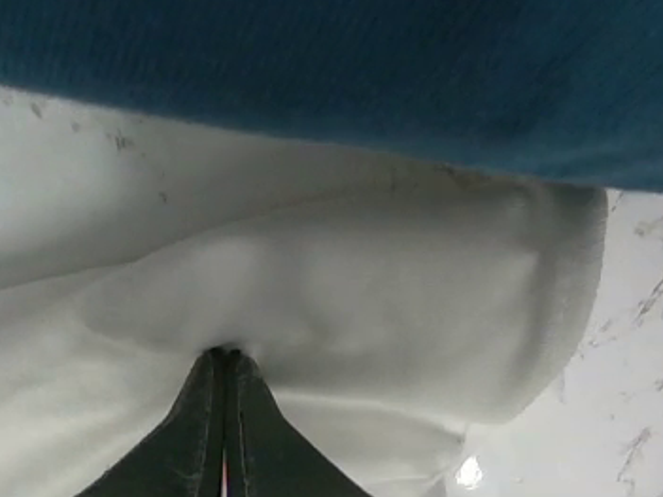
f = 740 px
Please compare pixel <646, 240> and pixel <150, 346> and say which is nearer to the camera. pixel <150, 346>
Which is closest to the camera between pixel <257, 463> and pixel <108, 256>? pixel <257, 463>
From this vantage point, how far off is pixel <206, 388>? 11.9 cm
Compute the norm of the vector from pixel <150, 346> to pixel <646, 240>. 10.4 cm
